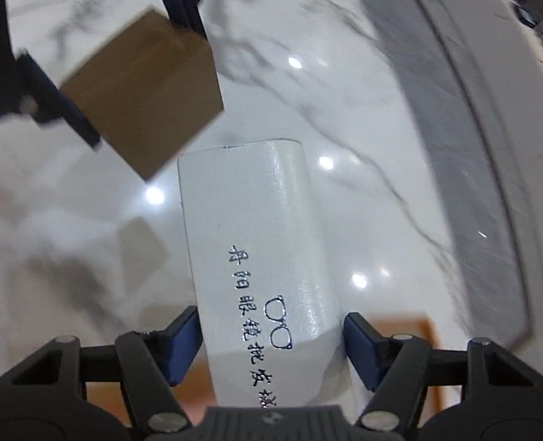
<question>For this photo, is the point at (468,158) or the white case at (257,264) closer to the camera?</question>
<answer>white case at (257,264)</answer>
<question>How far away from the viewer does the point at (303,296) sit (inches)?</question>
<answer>4.3</answer>
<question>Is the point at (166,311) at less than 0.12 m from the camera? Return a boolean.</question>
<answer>False</answer>
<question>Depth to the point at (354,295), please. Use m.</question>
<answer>0.374</answer>
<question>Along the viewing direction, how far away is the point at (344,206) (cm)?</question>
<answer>39.5</answer>
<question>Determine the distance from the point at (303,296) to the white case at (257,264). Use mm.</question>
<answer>17</answer>
